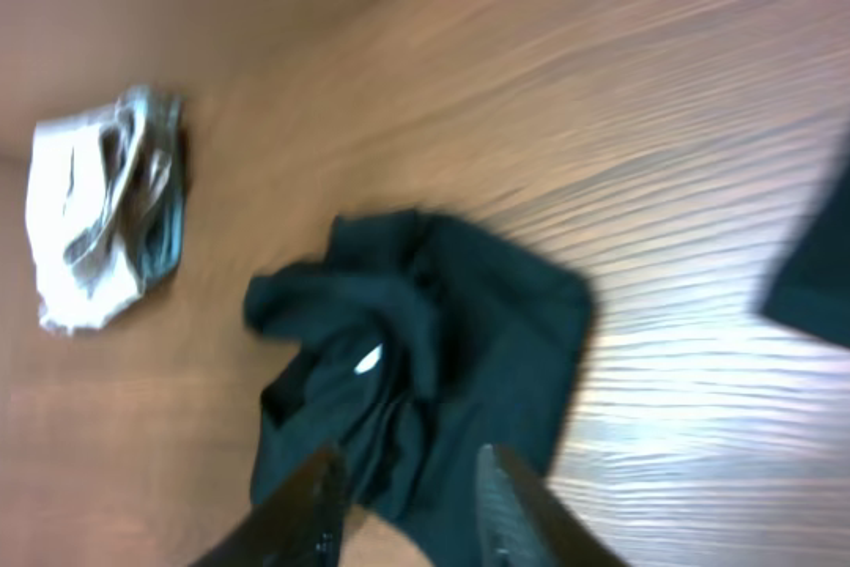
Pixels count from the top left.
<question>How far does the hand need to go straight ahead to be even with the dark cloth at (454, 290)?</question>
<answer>10.9 inches.</answer>
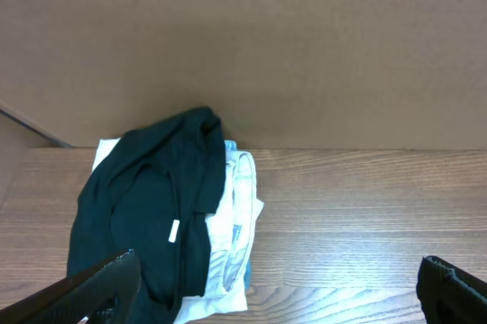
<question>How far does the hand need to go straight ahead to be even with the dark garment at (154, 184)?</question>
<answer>10.6 inches.</answer>
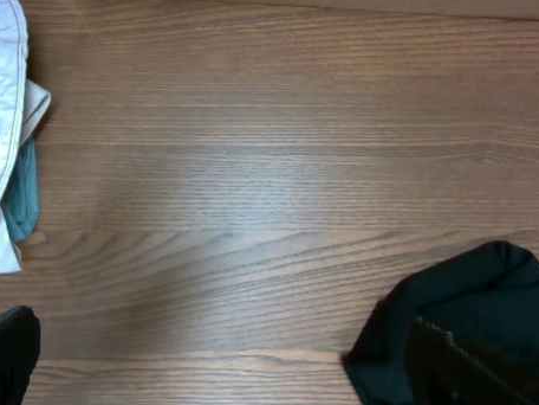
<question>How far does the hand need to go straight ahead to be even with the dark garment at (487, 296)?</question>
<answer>10.0 inches.</answer>
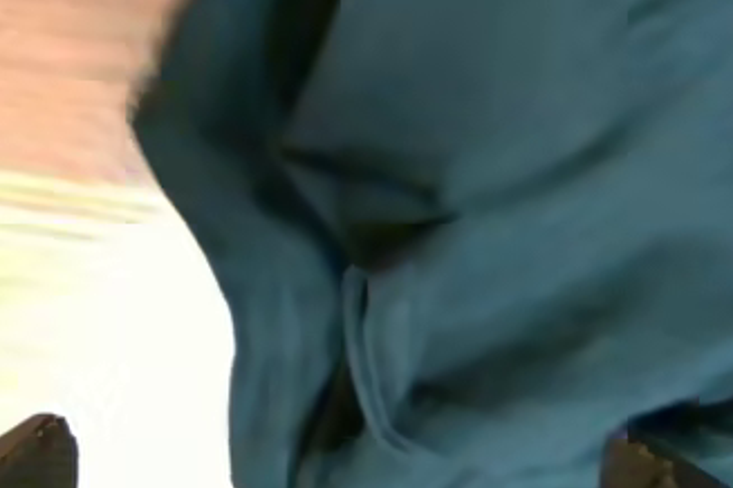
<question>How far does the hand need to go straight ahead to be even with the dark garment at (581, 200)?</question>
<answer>5.3 inches.</answer>
